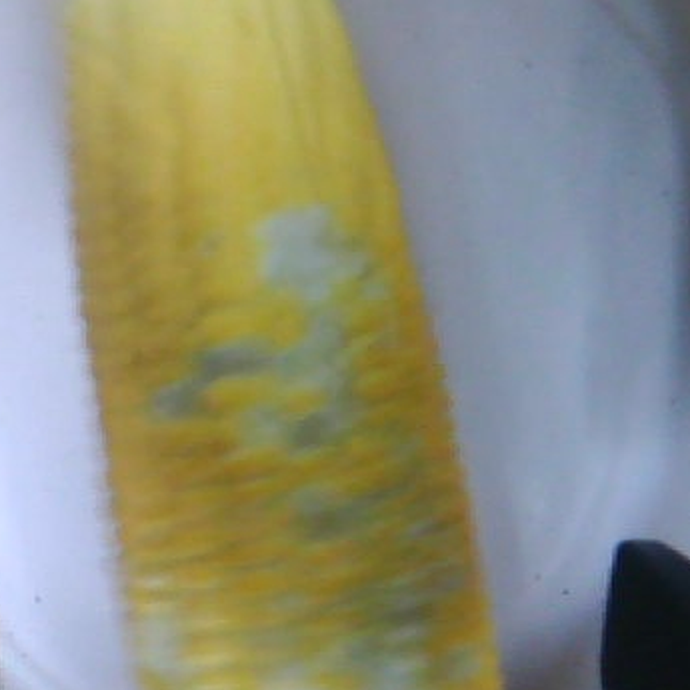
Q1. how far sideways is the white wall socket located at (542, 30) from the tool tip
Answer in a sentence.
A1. I'd need a view that shows the white wall socket, and this one doesn't.

